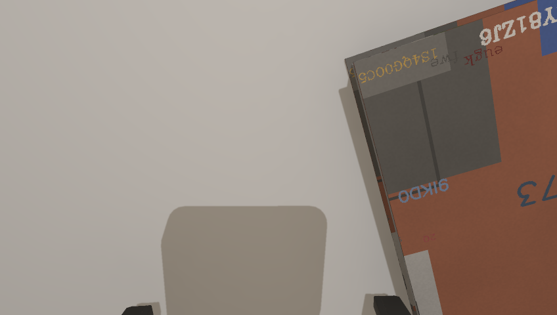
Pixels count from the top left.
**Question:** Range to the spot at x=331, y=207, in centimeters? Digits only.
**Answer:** 11.9

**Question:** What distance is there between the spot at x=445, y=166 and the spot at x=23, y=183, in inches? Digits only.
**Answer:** 5.4

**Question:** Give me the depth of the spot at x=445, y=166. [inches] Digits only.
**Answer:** 3.9

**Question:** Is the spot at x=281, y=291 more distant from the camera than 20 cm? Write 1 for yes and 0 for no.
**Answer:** 0

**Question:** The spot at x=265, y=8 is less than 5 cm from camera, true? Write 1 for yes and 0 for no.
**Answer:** 0

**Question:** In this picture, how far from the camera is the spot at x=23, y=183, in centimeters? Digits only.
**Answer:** 11.8

